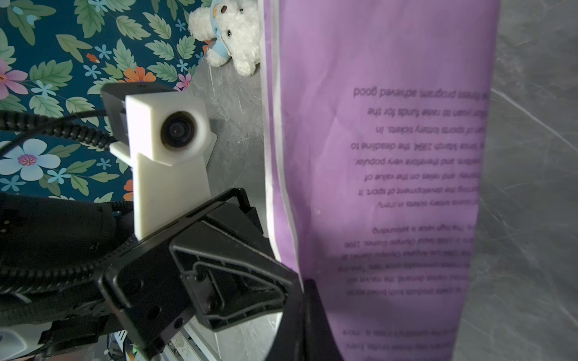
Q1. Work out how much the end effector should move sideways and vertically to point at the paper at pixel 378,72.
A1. Right 1.1in, up 3.4in

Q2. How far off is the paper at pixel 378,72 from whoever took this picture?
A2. ~2.8in

